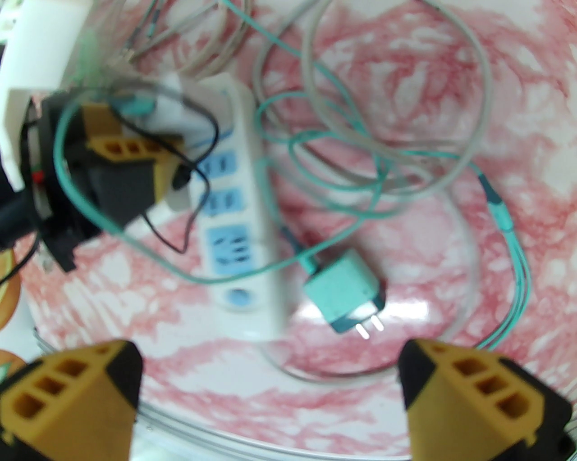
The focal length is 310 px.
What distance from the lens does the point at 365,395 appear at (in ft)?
0.712

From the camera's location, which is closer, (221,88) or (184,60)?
(221,88)

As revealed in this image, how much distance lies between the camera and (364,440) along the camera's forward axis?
0.226 metres

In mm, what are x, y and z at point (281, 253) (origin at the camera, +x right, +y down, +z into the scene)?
(8, 25, 213)

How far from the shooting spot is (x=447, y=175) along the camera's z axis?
0.164m

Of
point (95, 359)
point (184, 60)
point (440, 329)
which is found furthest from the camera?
point (184, 60)

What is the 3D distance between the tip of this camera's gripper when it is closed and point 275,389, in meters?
0.196

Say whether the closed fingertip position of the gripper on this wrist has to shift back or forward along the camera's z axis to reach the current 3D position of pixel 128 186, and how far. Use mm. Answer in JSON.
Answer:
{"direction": "forward", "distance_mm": 48}

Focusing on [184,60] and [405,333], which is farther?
[184,60]

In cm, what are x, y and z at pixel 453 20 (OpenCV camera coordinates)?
(12.8, -13.8, 14.0)

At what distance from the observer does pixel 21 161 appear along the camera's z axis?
0.361 feet

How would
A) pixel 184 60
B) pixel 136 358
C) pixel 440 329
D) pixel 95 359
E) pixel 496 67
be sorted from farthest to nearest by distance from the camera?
pixel 184 60 > pixel 440 329 > pixel 496 67 > pixel 136 358 > pixel 95 359

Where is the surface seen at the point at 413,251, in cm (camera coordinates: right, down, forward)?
(9.6, 2.2, 18.5)

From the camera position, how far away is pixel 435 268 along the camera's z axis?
18.1 centimetres

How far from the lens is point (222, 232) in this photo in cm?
20.5

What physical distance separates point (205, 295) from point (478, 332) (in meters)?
0.233

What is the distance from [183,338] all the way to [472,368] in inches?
10.81

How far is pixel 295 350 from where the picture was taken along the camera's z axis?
233 mm

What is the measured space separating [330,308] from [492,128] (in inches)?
6.48

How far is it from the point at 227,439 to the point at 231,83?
39.4 cm

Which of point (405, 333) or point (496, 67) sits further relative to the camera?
point (405, 333)

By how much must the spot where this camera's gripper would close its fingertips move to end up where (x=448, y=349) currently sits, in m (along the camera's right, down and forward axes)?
(0.053, -0.008, -0.017)

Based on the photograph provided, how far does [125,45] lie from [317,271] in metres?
0.289

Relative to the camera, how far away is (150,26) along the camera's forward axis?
21.9 cm

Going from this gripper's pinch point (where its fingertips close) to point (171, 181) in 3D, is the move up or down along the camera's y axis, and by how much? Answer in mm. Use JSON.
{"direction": "up", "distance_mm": 71}

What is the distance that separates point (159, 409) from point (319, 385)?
0.266 meters

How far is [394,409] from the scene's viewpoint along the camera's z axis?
20.9 centimetres
